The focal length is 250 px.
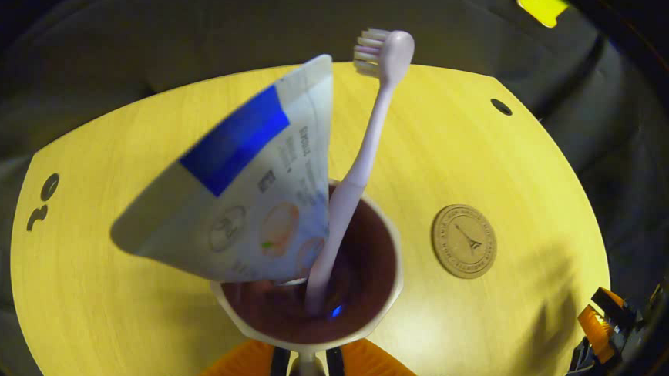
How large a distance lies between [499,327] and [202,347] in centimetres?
31.8

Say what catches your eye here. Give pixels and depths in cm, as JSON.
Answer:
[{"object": "cup", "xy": [384, 297], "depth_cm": 8.8}]

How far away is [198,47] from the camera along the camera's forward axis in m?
0.24

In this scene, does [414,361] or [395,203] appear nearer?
[414,361]

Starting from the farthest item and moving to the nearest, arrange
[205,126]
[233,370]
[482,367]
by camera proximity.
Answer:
[205,126]
[482,367]
[233,370]

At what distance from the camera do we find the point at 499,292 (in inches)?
8.54

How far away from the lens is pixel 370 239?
4.12 inches

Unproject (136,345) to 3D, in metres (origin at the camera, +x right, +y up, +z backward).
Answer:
(-0.190, -0.167, -0.131)

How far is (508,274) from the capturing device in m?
0.23

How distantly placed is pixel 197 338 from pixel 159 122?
0.31m

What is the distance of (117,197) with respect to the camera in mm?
206

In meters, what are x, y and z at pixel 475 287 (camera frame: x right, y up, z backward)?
(0.158, -0.115, -0.218)

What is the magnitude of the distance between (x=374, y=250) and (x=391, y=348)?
15.7cm

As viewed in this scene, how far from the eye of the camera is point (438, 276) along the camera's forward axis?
22.0 cm

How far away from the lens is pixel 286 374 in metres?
0.07

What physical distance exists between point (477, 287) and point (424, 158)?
0.19m

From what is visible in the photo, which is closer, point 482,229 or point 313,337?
point 313,337

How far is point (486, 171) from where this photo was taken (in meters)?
0.31
